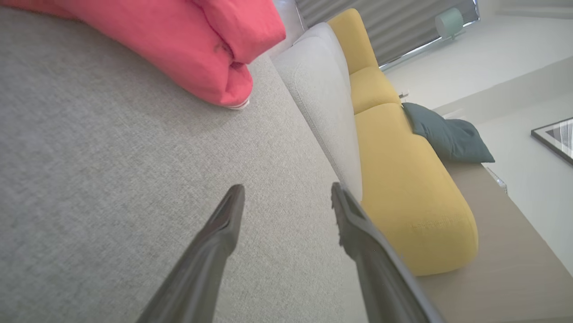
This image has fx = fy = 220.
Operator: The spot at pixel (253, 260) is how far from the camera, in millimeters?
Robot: Looks like 180 mm.
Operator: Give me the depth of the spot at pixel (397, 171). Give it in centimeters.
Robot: The depth is 93.6 cm.
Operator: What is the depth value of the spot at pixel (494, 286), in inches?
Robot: 28.0 in.
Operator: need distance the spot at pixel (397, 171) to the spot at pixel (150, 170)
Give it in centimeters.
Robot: ~98.0 cm
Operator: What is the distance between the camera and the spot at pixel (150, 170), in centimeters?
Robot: 13.3 cm or so.
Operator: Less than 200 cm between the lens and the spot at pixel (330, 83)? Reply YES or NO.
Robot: YES
